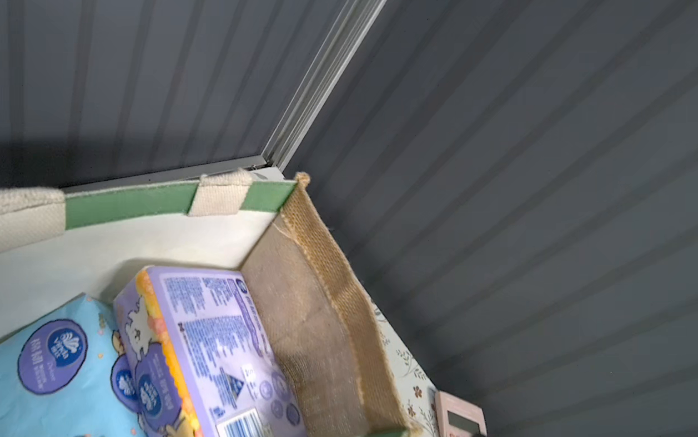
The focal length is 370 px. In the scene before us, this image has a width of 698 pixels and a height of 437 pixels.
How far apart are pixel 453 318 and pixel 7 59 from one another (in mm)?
618

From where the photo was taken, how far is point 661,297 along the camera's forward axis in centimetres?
47.3

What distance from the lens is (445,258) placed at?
59.4cm

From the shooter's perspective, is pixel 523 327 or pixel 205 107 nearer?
pixel 205 107

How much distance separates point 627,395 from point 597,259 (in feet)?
0.52

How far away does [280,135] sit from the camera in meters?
0.67

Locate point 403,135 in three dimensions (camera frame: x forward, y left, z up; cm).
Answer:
(59.1, -7.4, 11.4)

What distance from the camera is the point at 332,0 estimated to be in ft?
1.76

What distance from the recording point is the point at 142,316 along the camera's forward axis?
0.22 metres

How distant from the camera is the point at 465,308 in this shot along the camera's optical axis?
0.59 metres

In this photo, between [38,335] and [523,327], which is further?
[523,327]

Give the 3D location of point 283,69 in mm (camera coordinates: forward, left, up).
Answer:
(564, 102, 208)

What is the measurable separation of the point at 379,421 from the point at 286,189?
0.15 metres

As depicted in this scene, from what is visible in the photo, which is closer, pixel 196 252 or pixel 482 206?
pixel 196 252

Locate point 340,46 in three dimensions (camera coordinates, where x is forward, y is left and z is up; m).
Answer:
(0.590, 0.020, 0.241)

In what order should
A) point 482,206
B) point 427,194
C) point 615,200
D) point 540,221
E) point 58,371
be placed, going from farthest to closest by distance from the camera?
point 427,194, point 482,206, point 540,221, point 615,200, point 58,371

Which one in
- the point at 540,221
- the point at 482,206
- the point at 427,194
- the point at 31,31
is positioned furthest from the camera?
the point at 427,194

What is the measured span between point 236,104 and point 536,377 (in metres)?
0.55

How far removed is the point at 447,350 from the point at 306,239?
1.439ft

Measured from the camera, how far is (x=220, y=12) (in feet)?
1.34

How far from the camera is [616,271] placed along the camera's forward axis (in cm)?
48.9

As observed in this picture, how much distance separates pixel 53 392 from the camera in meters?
0.19

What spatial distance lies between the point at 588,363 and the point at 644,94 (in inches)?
11.61
